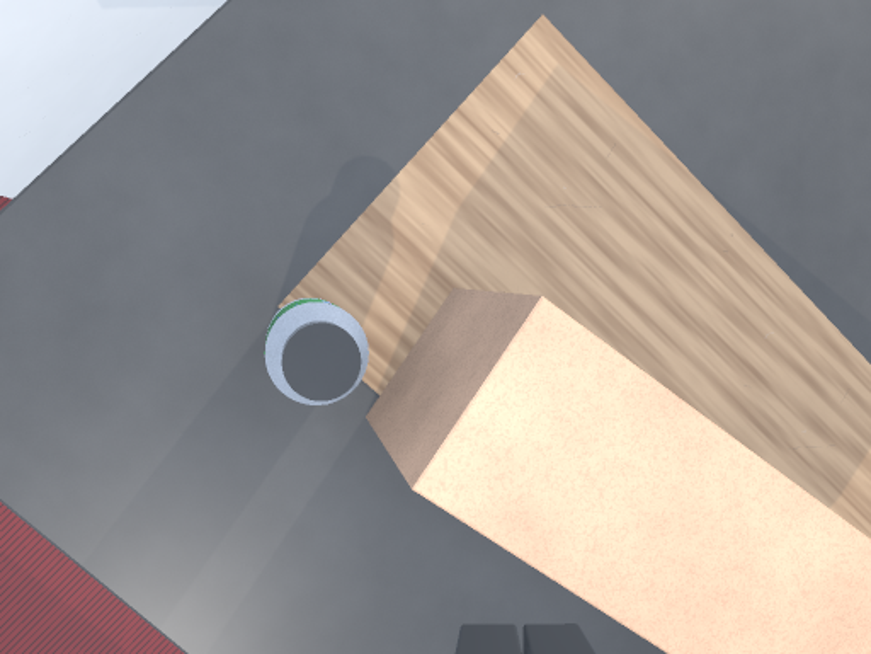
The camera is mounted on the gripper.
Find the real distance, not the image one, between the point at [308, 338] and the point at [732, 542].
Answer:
around 0.176 m
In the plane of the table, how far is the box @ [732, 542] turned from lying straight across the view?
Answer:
around 35°
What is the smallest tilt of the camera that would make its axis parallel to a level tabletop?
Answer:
around 77°
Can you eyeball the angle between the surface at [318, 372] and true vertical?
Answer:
around 90°
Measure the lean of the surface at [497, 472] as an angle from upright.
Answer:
around 90°
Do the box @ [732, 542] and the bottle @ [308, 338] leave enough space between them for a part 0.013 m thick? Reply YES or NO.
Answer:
YES
